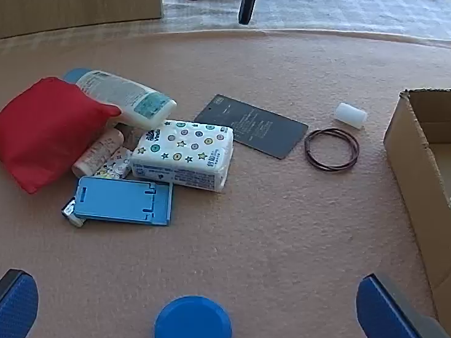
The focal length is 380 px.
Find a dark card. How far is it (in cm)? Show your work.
Pixel: (260, 129)
Endpoints: (203, 109), (297, 143)
Size in pixels = √((297 - 203)² + (143 - 109)²) = 100 px
True size ≈ 9.6 cm
Depth = focal length · true size / size in pixels = 380 · 9.6 / 100 = 36.5 cm
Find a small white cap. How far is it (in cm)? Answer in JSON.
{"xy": [346, 113], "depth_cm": 34.4}
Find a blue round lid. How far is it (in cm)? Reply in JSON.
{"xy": [192, 329], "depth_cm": 22.5}
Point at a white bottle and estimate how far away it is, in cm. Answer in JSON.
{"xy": [144, 107], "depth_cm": 31.6}
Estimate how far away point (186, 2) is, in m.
0.53
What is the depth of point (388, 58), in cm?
41.5
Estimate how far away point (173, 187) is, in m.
0.31
